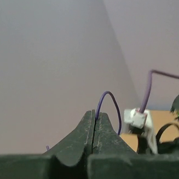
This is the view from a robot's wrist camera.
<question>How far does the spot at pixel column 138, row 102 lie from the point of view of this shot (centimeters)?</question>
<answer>115.9 cm</answer>
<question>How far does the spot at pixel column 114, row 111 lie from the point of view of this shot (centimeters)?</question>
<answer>106.2 cm</answer>
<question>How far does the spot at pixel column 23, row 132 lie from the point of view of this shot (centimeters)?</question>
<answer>74.3 cm</answer>
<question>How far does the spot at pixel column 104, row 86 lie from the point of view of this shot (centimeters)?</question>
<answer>100.9 cm</answer>
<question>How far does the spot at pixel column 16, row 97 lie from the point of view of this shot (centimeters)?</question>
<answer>72.3 cm</answer>
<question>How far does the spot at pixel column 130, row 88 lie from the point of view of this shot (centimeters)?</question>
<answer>114.3 cm</answer>
